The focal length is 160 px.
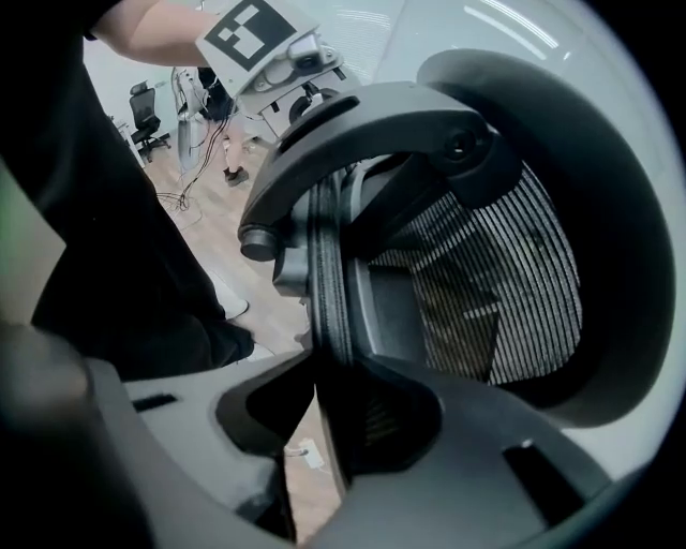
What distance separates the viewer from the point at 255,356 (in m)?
0.88

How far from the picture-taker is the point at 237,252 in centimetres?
124.4
